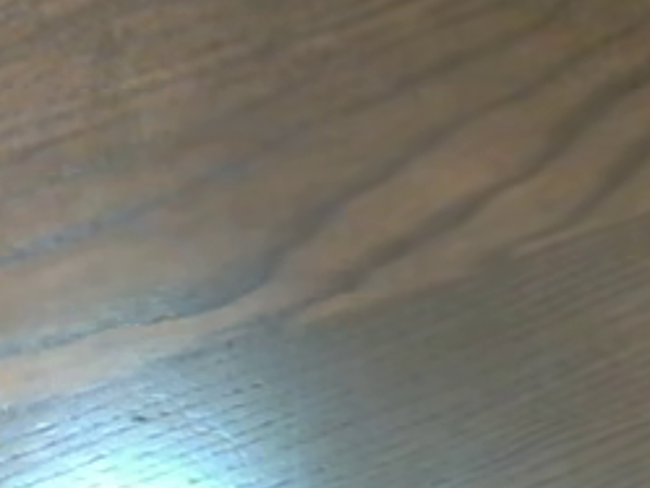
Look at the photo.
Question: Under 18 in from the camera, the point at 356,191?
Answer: Yes.

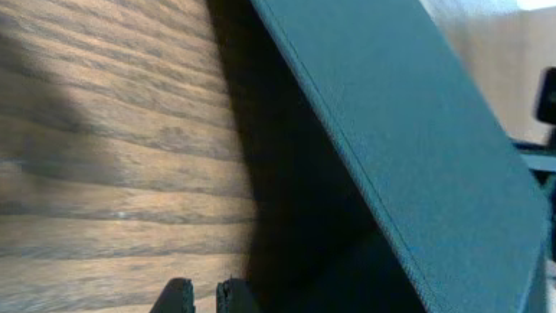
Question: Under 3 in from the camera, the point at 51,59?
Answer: No.

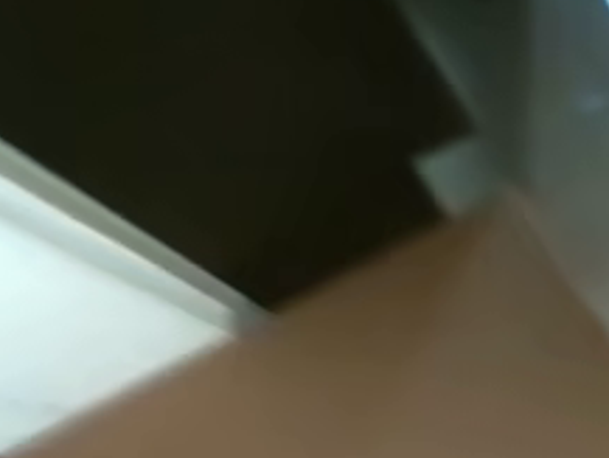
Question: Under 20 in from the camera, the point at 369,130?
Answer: No.

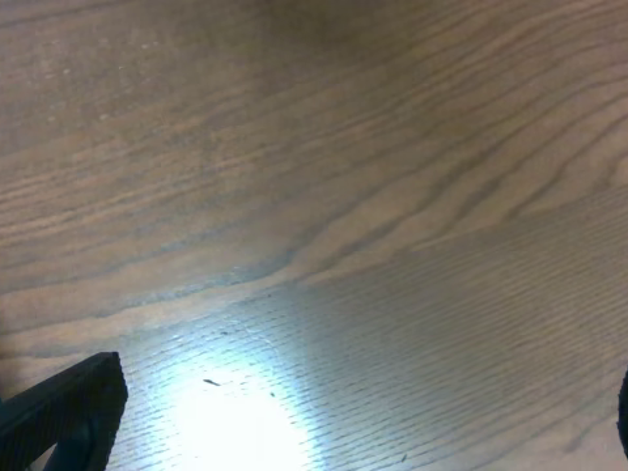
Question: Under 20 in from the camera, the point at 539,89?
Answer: Yes.

